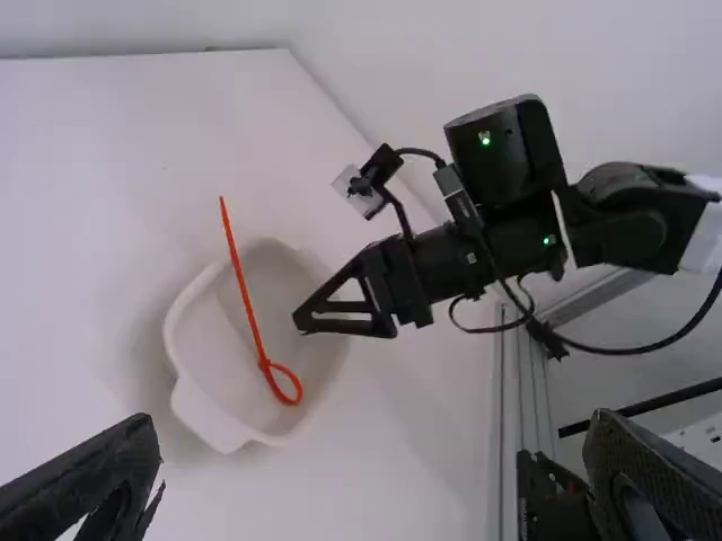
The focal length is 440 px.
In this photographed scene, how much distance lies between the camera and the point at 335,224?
627 mm

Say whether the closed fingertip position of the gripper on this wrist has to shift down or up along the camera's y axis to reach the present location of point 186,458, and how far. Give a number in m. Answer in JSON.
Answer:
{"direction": "down", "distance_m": 0.094}

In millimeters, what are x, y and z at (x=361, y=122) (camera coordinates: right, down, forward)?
(-19, -309, 892)

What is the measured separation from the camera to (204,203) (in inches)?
18.06

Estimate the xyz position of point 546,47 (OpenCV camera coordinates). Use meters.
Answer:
(0.299, -0.387, 0.743)

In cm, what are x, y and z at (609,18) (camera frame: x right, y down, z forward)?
(38.4, -41.2, 70.1)

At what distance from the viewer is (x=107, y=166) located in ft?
1.296

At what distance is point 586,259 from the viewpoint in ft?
0.980

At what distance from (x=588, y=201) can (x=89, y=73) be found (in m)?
0.483

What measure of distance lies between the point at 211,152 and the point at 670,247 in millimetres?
463

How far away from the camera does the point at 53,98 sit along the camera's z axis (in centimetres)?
39.3

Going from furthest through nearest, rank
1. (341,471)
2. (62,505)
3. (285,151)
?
(285,151), (341,471), (62,505)

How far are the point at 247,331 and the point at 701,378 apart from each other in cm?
94.5

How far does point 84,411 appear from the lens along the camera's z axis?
276mm

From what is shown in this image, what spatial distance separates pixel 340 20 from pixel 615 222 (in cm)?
72.2

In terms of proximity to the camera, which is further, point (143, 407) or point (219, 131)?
point (219, 131)

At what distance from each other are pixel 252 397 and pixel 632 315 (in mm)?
829

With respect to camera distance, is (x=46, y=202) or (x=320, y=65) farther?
(x=320, y=65)

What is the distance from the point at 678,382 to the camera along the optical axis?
0.916 meters

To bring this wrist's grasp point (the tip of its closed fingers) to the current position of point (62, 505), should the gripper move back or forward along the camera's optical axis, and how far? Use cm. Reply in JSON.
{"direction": "back", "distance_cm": 2.9}

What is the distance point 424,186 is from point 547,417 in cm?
49.3

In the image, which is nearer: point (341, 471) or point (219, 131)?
point (341, 471)

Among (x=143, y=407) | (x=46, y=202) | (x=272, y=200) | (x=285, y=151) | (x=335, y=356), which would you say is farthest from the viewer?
(x=285, y=151)

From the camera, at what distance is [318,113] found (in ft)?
2.632

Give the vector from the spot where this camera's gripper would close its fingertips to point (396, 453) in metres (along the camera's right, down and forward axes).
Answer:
(0.027, 0.153, 0.366)

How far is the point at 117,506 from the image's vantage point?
82 mm

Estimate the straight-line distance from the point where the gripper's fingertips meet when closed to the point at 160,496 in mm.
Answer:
254
